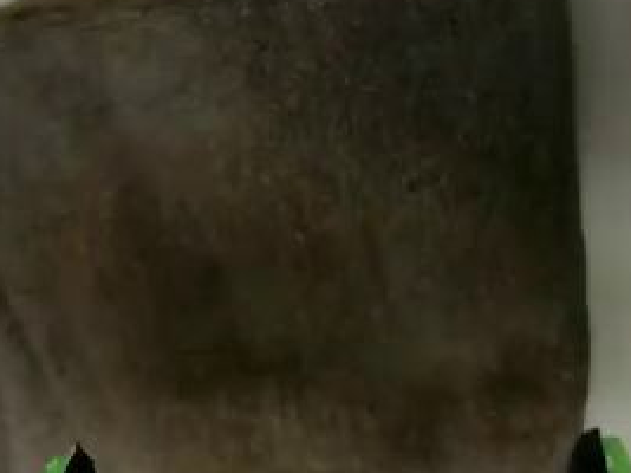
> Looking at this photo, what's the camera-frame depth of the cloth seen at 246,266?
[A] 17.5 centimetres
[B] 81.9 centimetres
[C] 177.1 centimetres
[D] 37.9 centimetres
[A]
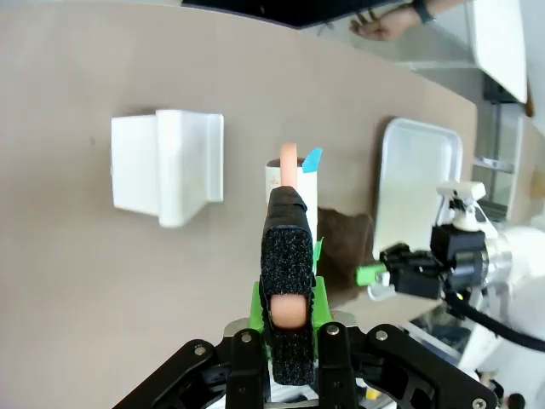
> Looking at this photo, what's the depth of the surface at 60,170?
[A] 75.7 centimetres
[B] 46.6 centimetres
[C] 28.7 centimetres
[C]
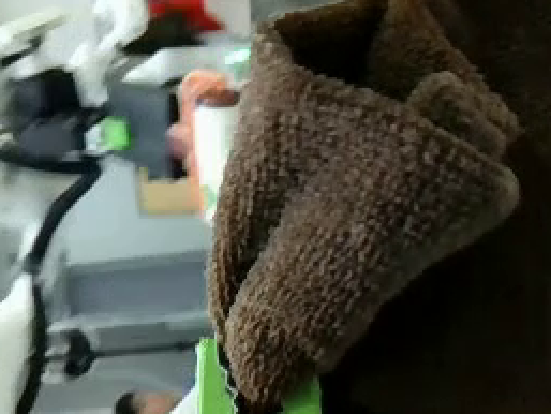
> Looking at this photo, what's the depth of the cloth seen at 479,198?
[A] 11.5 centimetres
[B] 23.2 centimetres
[A]
